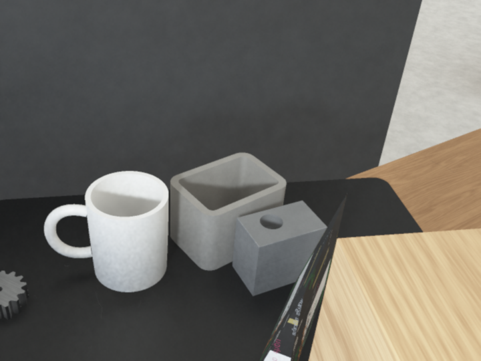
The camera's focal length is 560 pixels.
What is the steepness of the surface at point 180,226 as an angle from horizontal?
Around 90°.
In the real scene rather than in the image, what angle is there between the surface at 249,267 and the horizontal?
Around 90°.
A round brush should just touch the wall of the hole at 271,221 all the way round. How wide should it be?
Around 2.2 cm.
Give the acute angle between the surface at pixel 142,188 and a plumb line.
Around 0°.
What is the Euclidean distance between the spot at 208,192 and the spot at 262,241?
Around 11.6 cm.
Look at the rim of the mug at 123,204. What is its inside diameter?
Around 6.4 cm.
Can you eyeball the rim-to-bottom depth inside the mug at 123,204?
Around 8.1 cm.
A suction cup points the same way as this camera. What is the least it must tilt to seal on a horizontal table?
Around 55°.
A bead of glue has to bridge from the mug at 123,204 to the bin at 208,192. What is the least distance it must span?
Around 1.8 cm.
